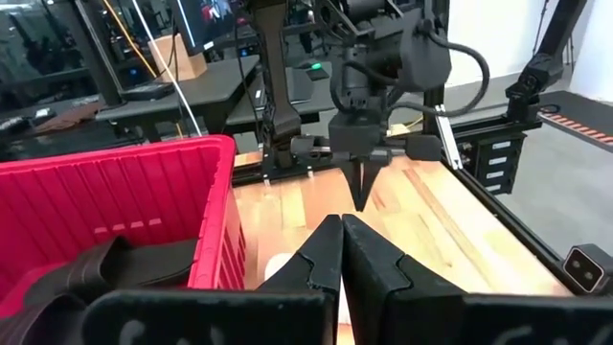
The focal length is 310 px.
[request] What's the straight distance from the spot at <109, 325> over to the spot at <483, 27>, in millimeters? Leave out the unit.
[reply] 4121
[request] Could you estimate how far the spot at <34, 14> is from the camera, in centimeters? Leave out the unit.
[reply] 299.7
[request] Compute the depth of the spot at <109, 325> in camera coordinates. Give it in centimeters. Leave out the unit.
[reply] 3.5
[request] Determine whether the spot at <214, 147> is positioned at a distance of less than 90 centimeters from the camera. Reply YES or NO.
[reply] YES
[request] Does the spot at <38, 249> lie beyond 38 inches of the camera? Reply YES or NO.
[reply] NO
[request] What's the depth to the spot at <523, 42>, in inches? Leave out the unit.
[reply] 135.5
